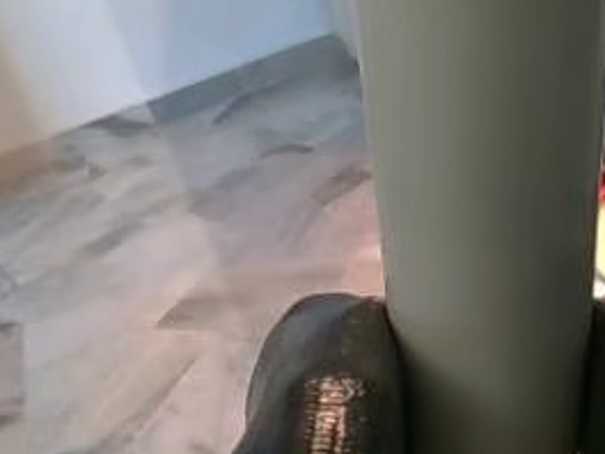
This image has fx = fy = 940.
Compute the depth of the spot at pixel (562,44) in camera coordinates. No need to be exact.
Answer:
The spot at pixel (562,44) sits about 0.07 meters away.
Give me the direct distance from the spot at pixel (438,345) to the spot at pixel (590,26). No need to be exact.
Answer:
Roughly 0.03 meters.
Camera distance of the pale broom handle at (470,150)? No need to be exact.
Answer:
Roughly 0.07 meters from the viewpoint.
